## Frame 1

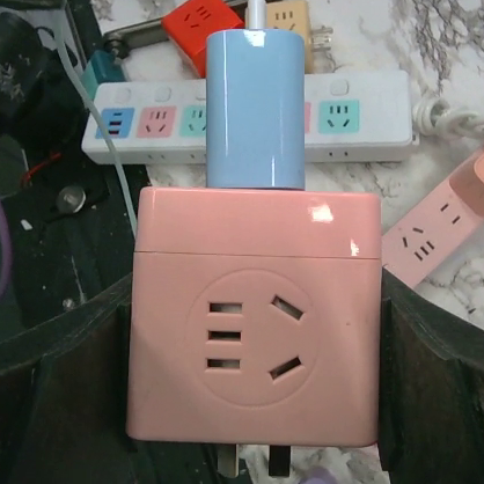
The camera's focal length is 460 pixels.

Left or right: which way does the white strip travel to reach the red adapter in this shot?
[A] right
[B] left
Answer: [B]
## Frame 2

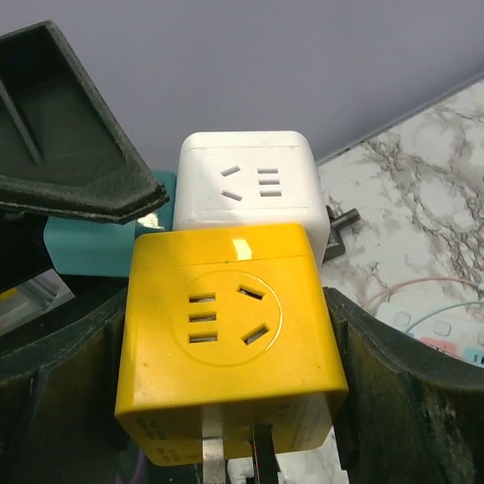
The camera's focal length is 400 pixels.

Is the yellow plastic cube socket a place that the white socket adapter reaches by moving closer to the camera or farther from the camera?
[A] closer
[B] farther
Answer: [A]
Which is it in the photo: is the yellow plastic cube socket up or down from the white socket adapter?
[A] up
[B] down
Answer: [B]
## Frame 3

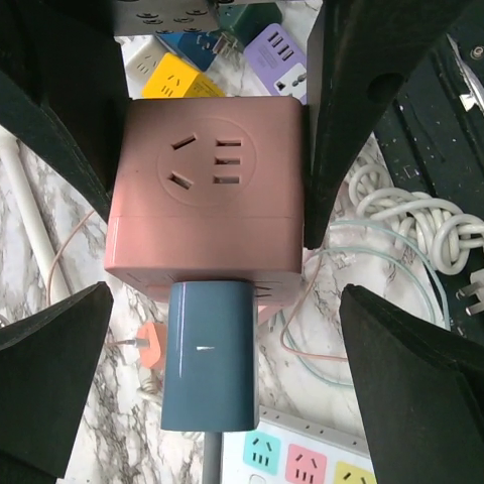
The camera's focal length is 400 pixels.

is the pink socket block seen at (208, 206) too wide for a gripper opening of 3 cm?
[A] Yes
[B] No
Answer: [A]
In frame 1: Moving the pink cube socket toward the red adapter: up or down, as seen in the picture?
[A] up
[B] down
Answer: [A]
